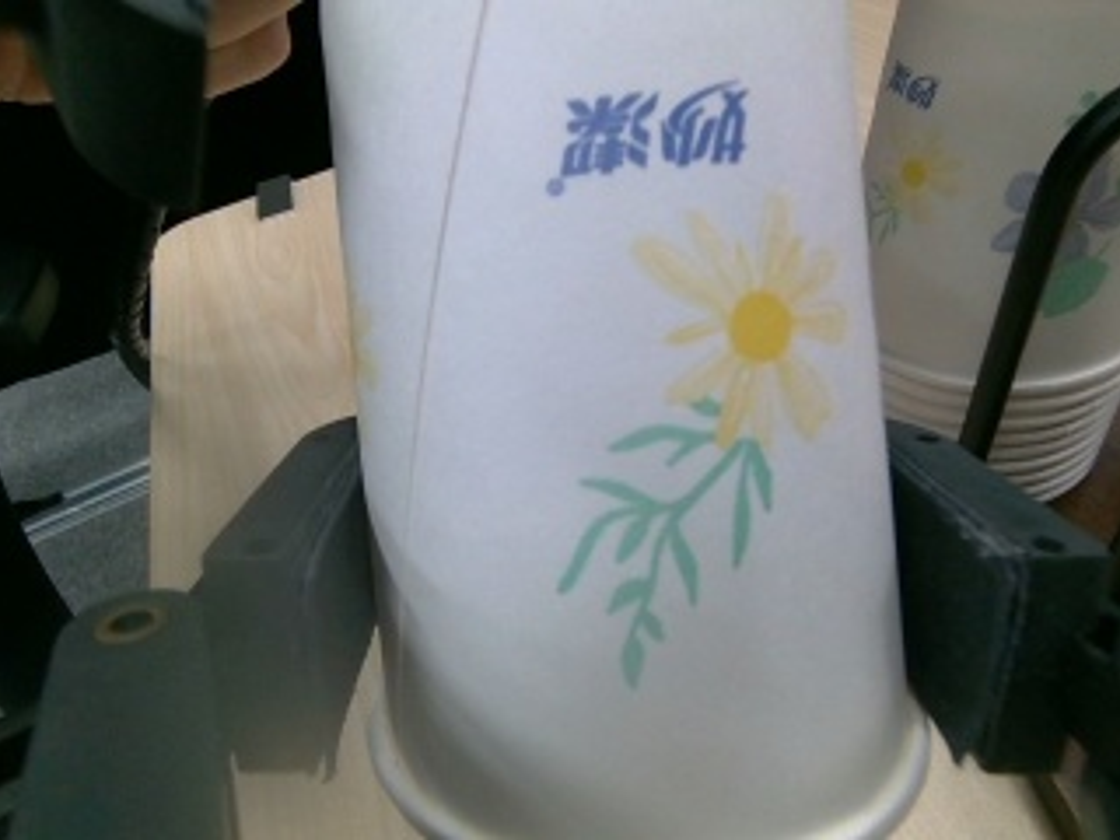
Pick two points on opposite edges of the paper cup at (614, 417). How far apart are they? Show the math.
True size: about 4.3 cm
Opposite edges: (365, 434), (881, 399)
Size in the image = sqrt((881 - 365)^2 + (434 - 399)^2) = 517 px
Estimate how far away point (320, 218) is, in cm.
40.9
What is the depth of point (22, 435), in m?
1.506
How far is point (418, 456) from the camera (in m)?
0.061
